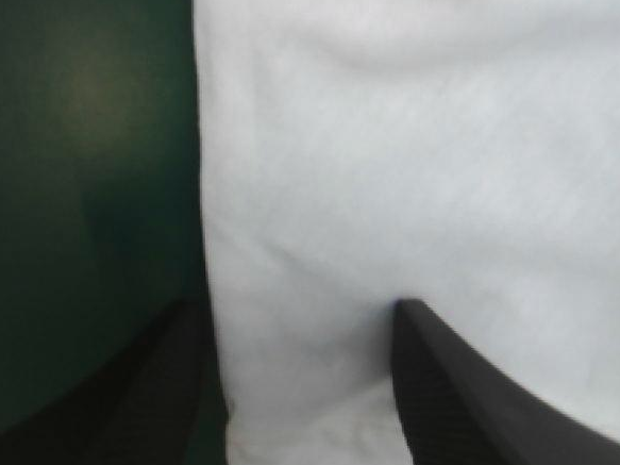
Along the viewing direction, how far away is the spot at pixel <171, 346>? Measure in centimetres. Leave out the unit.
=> 9.6
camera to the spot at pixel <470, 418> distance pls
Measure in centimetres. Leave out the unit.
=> 7.6
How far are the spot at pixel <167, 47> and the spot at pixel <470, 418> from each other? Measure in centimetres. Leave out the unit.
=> 8.0
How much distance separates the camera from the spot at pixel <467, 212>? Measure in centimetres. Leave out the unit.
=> 11.2
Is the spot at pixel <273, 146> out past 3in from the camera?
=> Yes.
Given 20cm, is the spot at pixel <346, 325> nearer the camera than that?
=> Yes.
